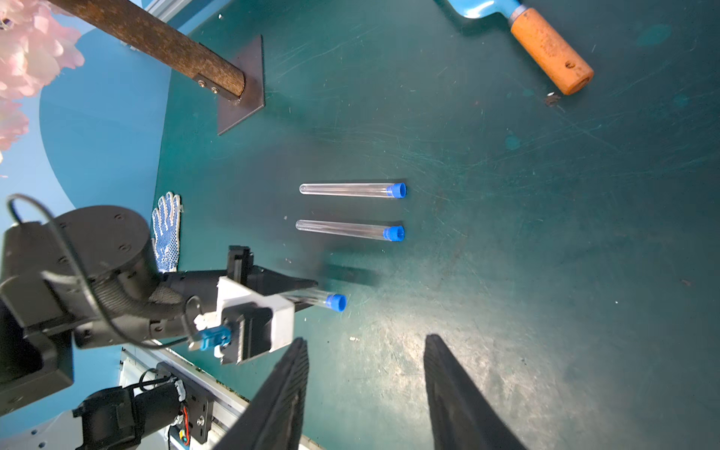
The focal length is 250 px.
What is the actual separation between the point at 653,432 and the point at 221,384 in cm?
51.1

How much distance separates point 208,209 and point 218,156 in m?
0.101

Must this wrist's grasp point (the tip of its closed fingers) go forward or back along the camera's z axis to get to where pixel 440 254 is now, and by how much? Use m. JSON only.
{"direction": "forward", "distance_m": 0.162}

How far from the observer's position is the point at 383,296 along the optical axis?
0.930 ft

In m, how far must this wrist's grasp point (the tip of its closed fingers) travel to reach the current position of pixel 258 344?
0.106

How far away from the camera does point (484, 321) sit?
0.756ft

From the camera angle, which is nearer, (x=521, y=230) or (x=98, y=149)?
(x=521, y=230)

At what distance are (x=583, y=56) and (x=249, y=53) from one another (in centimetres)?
51.2

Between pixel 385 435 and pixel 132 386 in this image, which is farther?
pixel 132 386

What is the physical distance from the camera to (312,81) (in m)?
0.389

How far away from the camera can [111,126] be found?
597 mm

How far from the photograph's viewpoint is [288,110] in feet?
1.341

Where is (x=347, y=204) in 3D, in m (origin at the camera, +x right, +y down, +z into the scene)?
(-0.016, -0.007, 0.325)

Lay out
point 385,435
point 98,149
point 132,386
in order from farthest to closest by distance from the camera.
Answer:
point 98,149 → point 132,386 → point 385,435

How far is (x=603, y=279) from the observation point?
19.3 cm

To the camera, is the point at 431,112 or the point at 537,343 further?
the point at 431,112

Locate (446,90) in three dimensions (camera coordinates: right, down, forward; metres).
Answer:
(0.095, -0.122, 0.276)

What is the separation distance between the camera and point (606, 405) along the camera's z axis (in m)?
0.184

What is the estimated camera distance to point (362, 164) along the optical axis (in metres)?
0.321

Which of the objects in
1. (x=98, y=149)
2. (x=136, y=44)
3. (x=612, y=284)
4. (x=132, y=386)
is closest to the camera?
(x=612, y=284)

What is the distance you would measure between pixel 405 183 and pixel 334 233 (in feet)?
0.362

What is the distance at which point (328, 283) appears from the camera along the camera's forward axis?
325 millimetres

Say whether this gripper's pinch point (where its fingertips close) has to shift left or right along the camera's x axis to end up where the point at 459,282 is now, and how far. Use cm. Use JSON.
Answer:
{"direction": "right", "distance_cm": 9.6}

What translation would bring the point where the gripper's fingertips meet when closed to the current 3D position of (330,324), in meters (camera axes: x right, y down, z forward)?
(-0.038, 0.082, 0.220)

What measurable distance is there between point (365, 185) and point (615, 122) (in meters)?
0.229

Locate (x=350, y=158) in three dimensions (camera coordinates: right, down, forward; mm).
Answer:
(-13, -64, 333)

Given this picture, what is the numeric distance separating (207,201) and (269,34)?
0.319m
